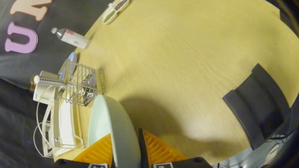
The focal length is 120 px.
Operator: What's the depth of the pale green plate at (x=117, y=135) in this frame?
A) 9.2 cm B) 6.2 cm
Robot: A
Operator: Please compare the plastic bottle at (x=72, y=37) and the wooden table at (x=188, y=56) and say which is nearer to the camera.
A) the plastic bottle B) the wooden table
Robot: B
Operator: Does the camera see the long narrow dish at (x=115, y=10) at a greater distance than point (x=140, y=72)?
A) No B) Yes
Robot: B
